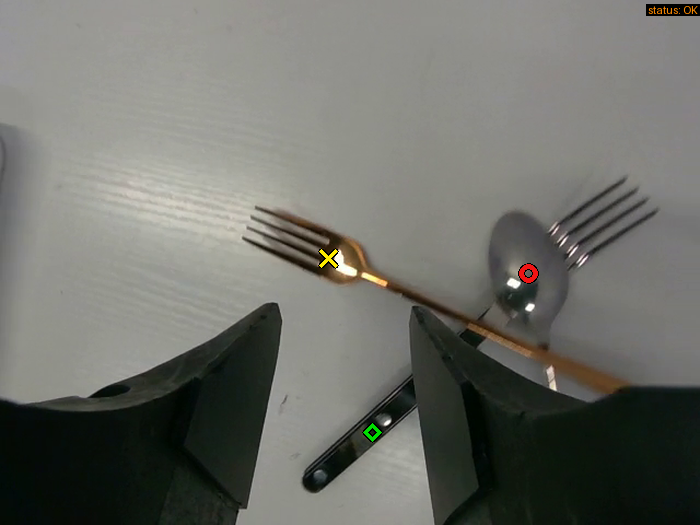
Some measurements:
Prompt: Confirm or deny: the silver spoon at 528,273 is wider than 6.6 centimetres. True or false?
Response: False.

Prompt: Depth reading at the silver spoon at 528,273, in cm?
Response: 20.9

